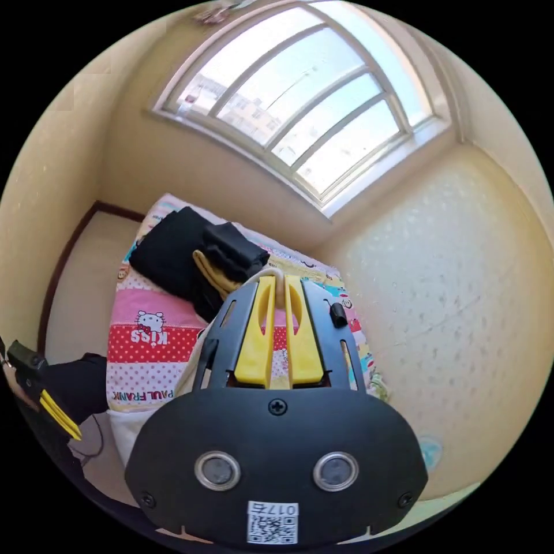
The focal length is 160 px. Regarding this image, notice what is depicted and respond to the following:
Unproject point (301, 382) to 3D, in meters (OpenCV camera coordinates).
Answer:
(0.010, 0.040, 0.058)

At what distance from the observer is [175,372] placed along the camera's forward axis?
330mm

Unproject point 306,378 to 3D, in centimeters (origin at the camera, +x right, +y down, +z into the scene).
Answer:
(1.2, 3.9, 5.8)

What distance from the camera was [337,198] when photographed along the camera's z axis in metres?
1.298

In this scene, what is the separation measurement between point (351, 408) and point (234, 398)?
0.040 m

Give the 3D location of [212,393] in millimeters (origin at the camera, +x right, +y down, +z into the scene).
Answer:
(-23, 39, 47)

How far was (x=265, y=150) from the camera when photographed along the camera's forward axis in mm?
880

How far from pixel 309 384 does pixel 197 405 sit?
44 millimetres

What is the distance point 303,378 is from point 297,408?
0.051ft

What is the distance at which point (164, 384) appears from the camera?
0.293 metres

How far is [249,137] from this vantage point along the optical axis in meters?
0.783

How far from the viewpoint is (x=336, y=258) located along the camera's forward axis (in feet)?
5.533

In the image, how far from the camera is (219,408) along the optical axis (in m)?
0.043

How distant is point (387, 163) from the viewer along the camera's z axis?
1025 millimetres

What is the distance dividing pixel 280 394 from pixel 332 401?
1.8 centimetres

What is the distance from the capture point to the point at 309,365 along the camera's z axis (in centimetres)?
6.3
